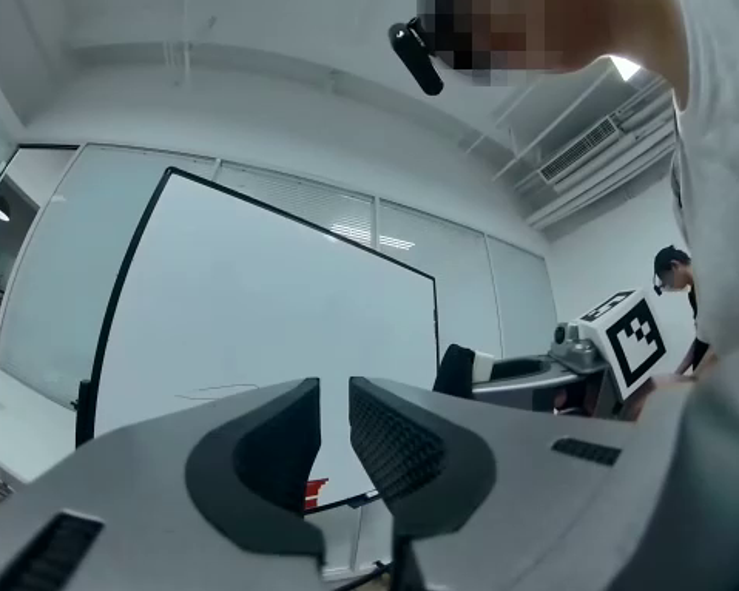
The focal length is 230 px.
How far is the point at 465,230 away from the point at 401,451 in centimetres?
212.1

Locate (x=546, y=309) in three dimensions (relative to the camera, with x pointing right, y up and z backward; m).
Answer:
(1.919, -0.184, -2.277)

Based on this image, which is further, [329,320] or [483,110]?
[483,110]

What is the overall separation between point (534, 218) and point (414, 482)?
3280mm

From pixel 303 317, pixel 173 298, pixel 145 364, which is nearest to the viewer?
pixel 145 364

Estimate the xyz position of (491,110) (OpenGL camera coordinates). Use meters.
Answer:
(1.235, 1.720, -1.742)

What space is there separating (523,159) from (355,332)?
3005mm

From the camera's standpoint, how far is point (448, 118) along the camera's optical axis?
1.997m

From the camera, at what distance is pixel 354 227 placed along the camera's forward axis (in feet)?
4.725

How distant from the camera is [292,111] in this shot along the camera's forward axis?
1.452 metres

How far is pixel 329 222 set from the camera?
1372 millimetres

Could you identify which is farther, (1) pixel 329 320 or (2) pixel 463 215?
(2) pixel 463 215

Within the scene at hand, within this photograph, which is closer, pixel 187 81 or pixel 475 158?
pixel 187 81

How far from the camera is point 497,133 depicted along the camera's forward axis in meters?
2.019

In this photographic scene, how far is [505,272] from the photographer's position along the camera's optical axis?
2034 mm

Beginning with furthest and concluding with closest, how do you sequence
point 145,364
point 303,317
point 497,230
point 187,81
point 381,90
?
point 497,230 → point 381,90 → point 187,81 → point 303,317 → point 145,364

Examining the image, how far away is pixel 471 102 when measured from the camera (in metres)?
1.685

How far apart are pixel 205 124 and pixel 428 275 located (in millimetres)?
1783

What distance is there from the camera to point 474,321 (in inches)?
66.01

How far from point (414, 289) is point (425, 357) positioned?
0.301 metres

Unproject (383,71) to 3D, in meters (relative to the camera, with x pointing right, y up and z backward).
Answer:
(0.178, 1.804, -1.416)

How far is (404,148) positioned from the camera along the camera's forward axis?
6.138ft

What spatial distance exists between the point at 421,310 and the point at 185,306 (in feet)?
2.965
